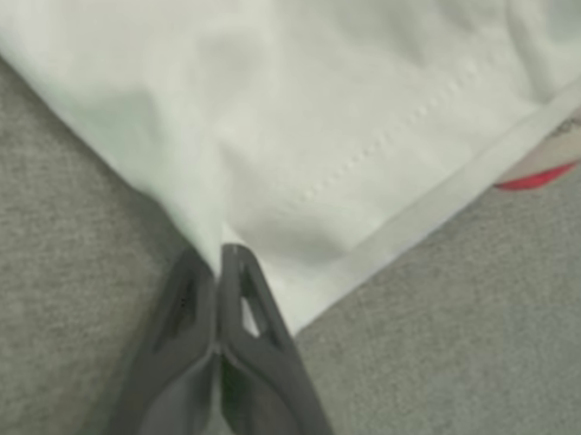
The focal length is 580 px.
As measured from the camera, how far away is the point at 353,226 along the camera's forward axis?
0.114m

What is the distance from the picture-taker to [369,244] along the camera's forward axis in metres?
0.117

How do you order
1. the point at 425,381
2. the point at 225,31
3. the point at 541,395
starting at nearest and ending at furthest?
the point at 225,31 → the point at 425,381 → the point at 541,395

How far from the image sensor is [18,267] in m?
0.080

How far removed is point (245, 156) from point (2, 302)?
0.171 ft

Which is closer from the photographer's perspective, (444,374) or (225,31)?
(225,31)

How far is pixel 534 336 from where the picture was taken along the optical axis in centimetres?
16.6

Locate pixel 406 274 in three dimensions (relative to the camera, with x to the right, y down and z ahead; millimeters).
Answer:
(26, 13, 136)

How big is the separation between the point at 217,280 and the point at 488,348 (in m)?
0.085

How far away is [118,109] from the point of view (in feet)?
0.319

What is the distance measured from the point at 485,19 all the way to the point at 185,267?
7.4cm

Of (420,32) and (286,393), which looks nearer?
(286,393)

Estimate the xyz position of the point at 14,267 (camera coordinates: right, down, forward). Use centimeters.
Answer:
(-4.0, 0.7, 8.0)

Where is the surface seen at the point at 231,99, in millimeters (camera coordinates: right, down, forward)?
(-11, -23, 111)

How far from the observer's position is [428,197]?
11.8cm

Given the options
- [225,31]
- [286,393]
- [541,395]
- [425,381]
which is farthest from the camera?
[541,395]

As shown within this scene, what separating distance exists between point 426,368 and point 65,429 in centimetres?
8.3

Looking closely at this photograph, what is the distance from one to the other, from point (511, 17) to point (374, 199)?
4.2 cm

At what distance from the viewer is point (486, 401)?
14.8 cm

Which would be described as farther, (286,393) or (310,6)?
(310,6)

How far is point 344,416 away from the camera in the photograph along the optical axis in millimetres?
116

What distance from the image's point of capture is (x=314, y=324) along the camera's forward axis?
118 mm
